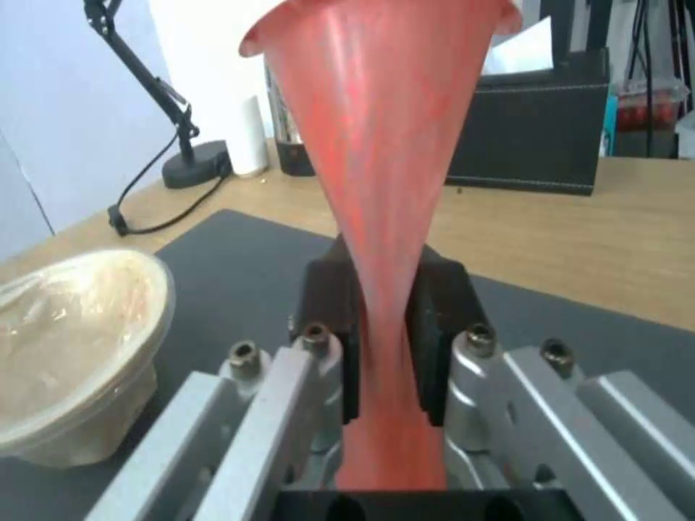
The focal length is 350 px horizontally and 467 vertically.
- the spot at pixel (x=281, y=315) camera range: 32.3 cm
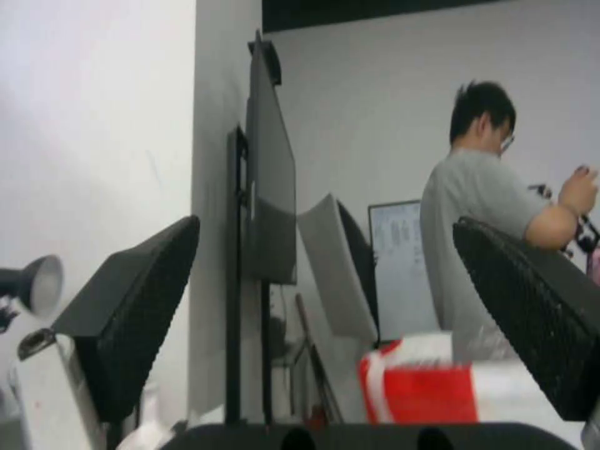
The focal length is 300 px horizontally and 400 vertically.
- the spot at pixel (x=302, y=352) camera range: 280.7 cm
